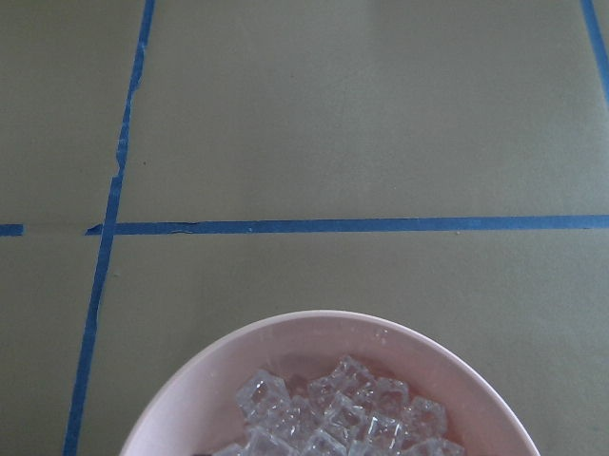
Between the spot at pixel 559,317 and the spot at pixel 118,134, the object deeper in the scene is the spot at pixel 118,134.
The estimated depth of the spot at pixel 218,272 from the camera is 0.331 m.
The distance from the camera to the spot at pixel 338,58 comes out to 0.388 m.
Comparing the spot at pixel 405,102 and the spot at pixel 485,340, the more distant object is the spot at pixel 405,102.
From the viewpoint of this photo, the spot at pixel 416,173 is 0.345 m away.
